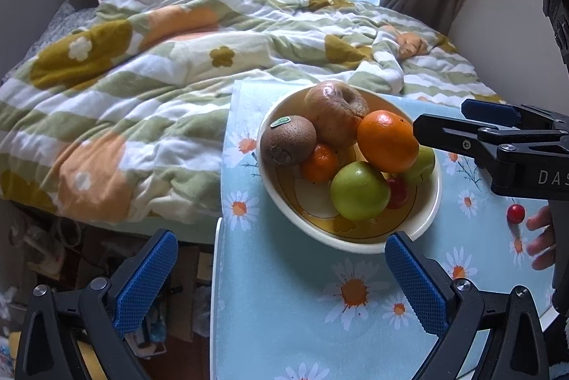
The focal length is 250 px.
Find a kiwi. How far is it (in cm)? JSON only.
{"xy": [287, 142], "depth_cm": 19.8}
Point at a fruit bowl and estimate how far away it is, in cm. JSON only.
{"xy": [305, 202], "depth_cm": 23.0}
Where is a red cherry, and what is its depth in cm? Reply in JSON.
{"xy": [399, 189], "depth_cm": 21.9}
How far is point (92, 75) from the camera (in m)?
0.512
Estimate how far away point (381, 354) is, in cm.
15.8
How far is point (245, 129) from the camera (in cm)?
27.8
